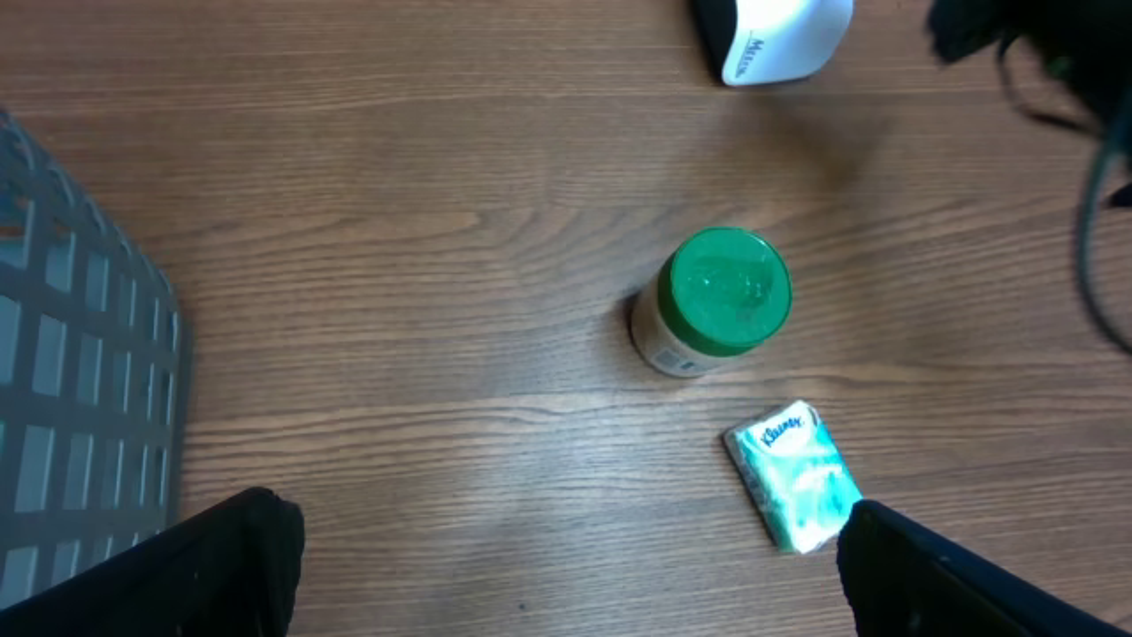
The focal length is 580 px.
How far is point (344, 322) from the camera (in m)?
0.34
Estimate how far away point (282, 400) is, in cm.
32.8
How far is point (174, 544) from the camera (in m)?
0.07
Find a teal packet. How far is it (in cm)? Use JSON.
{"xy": [784, 450], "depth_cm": 32.8}
